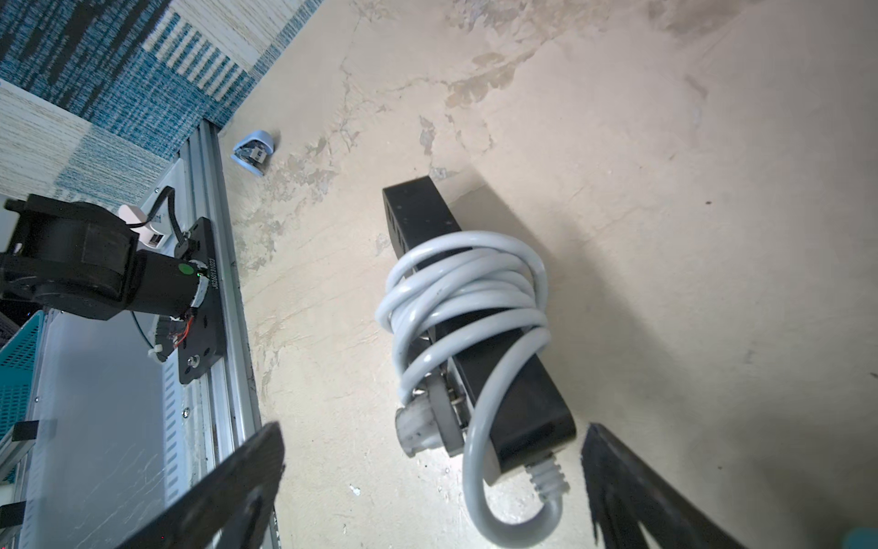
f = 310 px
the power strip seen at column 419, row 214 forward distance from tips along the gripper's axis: 108 mm
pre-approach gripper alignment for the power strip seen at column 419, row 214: 10 mm left and 37 mm up
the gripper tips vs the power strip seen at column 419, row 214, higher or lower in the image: lower
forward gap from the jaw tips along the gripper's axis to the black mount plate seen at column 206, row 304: 236 mm
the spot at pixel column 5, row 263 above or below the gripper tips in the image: above
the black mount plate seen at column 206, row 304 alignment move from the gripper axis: 263 mm left and 102 mm down
